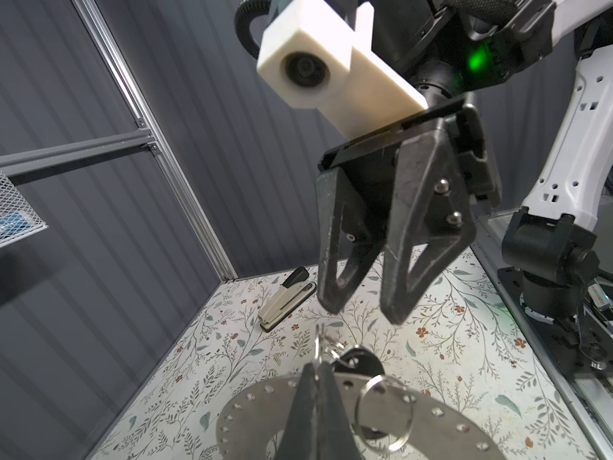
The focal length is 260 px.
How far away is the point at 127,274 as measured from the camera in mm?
612

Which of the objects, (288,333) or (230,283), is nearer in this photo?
(288,333)

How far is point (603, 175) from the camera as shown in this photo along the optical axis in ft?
0.95

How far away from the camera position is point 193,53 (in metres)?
0.63

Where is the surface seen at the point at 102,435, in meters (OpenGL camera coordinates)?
(-0.390, -0.368, -0.506)

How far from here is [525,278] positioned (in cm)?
35.8

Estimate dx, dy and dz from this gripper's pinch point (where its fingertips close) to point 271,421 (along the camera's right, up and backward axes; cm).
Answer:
(-1.7, -2.3, -1.3)

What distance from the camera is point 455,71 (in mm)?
197

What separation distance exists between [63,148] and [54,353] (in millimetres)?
358

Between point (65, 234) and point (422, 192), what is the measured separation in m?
0.66

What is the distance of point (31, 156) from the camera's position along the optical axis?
0.48m

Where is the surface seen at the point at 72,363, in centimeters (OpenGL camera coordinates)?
(-43.1, -23.1, -49.1)

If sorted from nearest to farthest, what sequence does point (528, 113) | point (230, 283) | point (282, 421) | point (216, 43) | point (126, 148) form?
point (282, 421), point (528, 113), point (216, 43), point (126, 148), point (230, 283)

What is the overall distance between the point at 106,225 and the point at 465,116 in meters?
0.70

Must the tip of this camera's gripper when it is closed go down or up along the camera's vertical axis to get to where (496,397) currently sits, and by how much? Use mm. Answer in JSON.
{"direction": "down", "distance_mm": 141}

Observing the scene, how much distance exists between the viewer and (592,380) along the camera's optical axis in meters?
0.29

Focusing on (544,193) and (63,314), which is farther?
(63,314)

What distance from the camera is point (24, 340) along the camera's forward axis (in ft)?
1.45

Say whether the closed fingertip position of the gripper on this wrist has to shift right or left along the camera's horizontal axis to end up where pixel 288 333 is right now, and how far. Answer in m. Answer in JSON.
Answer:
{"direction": "left", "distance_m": 0.039}

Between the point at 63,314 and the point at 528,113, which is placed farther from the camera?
the point at 528,113

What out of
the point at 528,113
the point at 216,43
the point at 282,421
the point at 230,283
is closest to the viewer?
the point at 282,421

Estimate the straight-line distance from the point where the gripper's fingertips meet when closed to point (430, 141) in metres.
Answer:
0.11

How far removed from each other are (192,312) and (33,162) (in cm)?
47.0

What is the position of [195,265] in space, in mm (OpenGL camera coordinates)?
(-338, -103, -803)

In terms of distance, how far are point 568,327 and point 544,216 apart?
149mm

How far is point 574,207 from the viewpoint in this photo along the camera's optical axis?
0.29 meters

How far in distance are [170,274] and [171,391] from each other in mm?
292
